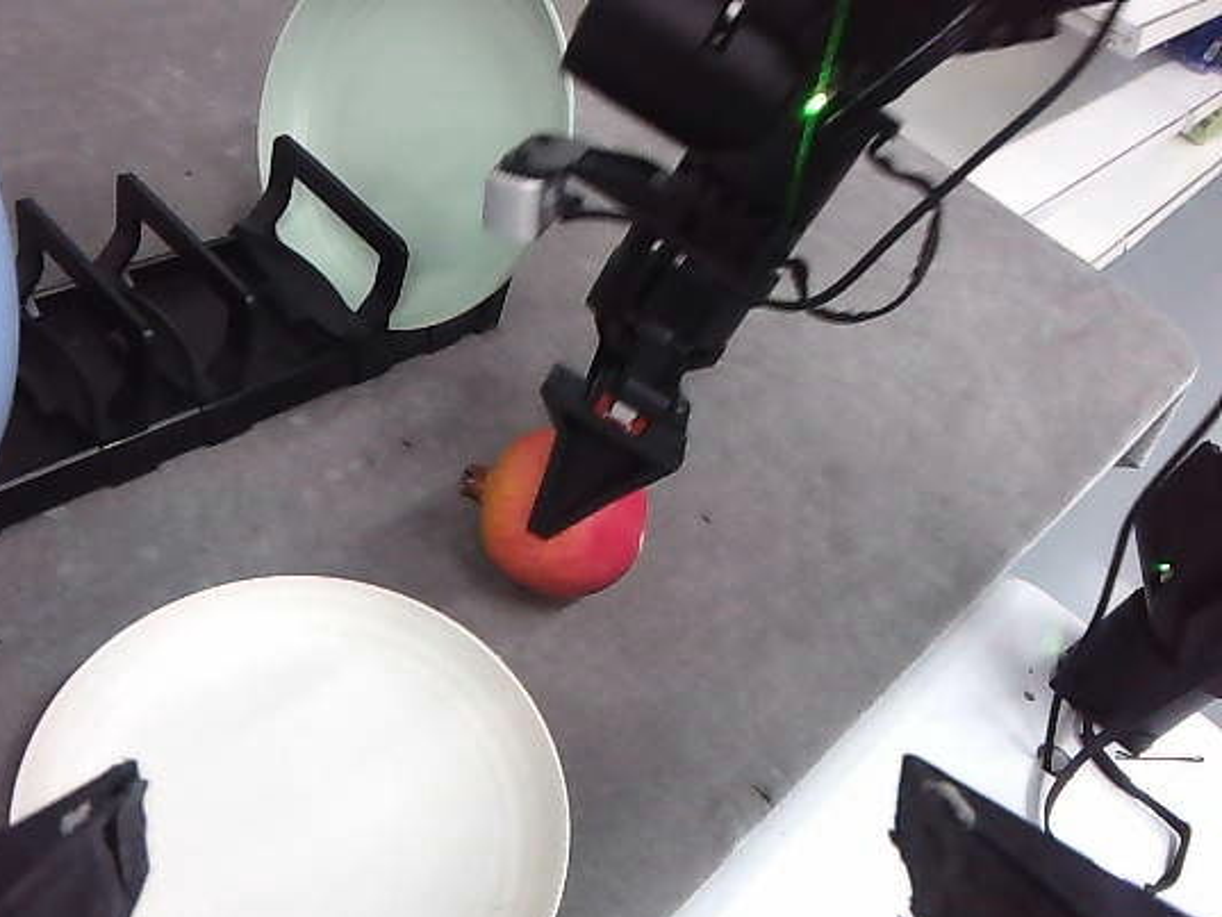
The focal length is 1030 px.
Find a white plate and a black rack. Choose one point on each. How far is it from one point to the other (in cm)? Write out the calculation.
White plate: pixel (360, 806), depth ~ 41.8 cm
Black rack: pixel (199, 365), depth ~ 51.7 cm
Offset in the image plane ~ 21.8 cm
Depth offset = 51.7 - 41.8 = 9.9 cm
Total distance = sqrt(offset in the image plane**2 + depth offset**2) = sqrt(21.8**2 + 9.9**2) = 23.9 cm
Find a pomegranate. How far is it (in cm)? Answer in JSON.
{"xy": [588, 558], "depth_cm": 47.0}
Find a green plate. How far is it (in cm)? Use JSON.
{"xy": [410, 96], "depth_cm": 56.6}
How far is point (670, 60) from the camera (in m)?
0.326
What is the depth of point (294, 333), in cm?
55.8
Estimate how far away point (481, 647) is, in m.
0.453
